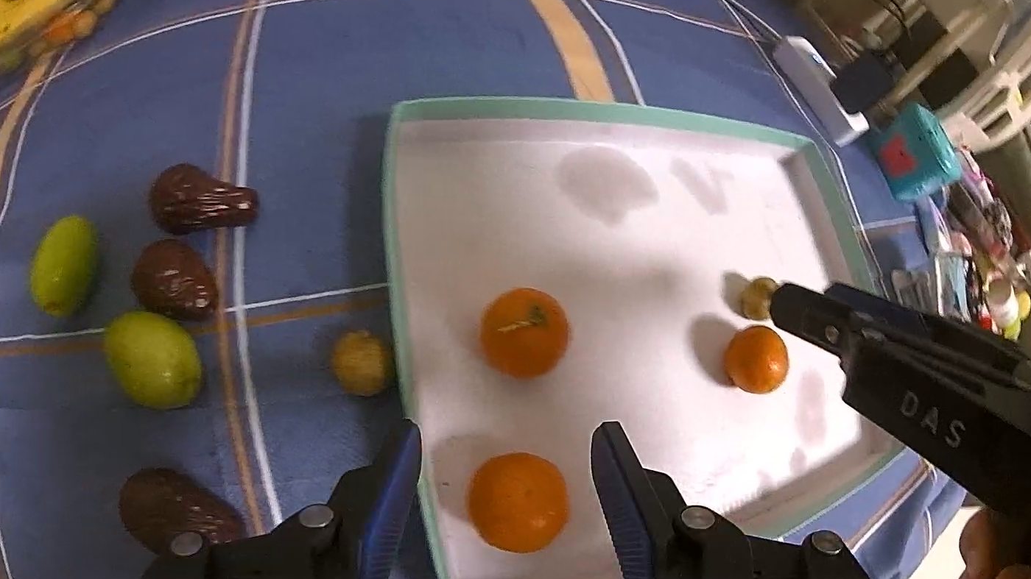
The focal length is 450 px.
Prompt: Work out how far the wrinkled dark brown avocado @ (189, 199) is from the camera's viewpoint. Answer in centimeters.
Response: approx. 16.2 cm

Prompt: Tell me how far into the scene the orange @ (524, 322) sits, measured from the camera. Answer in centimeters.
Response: approx. 16.7 cm

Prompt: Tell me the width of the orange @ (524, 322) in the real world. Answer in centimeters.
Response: approx. 3.5 cm

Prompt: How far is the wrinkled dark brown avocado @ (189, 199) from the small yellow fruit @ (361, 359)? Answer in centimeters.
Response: approx. 11.0 cm

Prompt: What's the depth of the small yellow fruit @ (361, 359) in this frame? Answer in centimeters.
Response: approx. 16.3 cm

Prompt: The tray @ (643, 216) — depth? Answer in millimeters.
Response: approx. 232 mm

